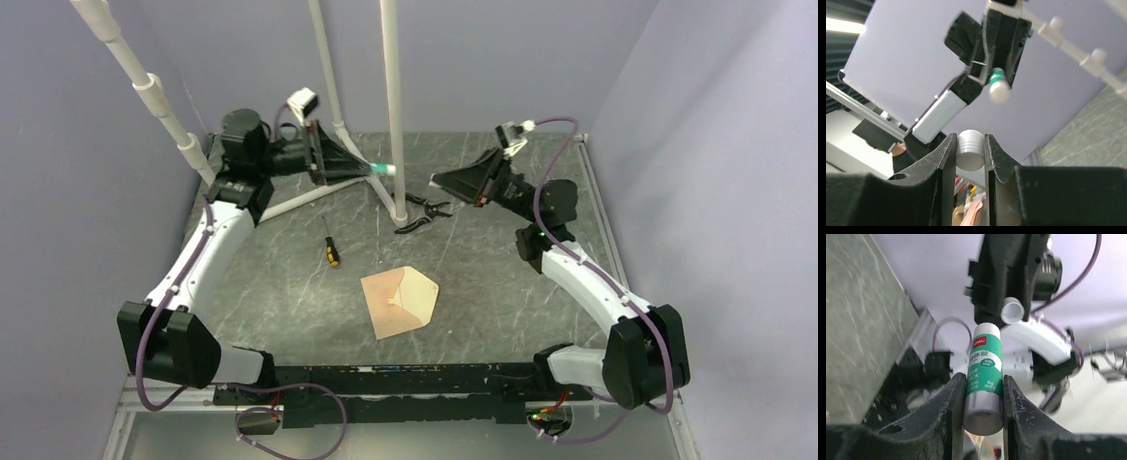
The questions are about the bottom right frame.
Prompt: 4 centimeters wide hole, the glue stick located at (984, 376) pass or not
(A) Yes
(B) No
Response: A

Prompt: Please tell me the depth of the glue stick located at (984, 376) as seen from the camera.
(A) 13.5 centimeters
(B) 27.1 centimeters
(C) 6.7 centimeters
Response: A

